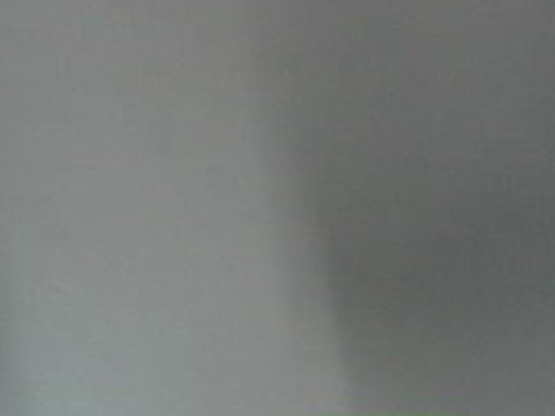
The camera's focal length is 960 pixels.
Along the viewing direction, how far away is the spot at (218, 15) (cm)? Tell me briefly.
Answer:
Looking through the camera, the spot at (218, 15) is about 24.6 cm away.
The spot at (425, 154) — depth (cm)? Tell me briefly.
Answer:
Seen from the camera, the spot at (425, 154) lies at a depth of 25.0 cm.
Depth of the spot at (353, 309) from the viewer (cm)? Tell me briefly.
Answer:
In this image, the depth of the spot at (353, 309) is roughly 25.0 cm.
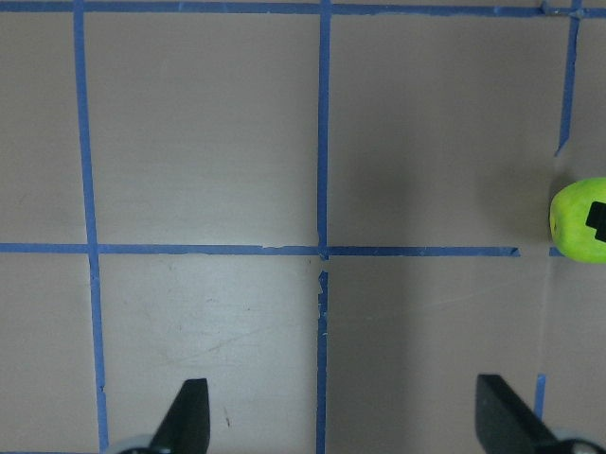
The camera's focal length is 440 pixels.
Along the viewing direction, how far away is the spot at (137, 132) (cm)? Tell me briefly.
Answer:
Looking through the camera, the spot at (137, 132) is about 44.1 cm away.
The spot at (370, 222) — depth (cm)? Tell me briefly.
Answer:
Seen from the camera, the spot at (370, 222) lies at a depth of 45.5 cm.
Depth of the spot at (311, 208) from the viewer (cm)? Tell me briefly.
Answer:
In this image, the depth of the spot at (311, 208) is roughly 45.2 cm.
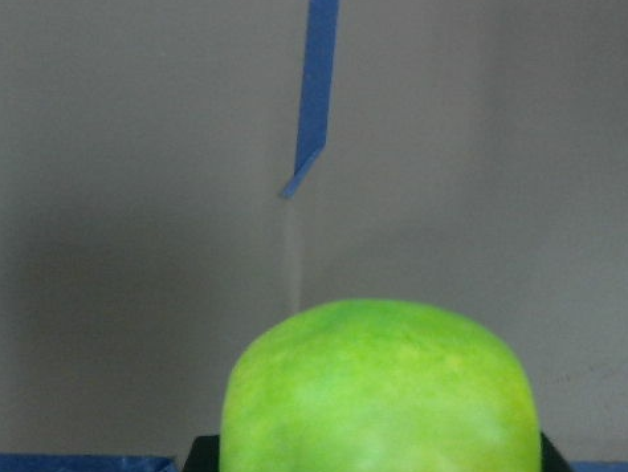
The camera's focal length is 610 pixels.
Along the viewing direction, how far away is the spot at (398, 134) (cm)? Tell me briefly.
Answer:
Looking through the camera, the spot at (398, 134) is about 21.2 cm away.
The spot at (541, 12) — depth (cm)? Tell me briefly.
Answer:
Seen from the camera, the spot at (541, 12) lies at a depth of 21.2 cm.
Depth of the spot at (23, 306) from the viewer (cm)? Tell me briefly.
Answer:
In this image, the depth of the spot at (23, 306) is roughly 20.7 cm.
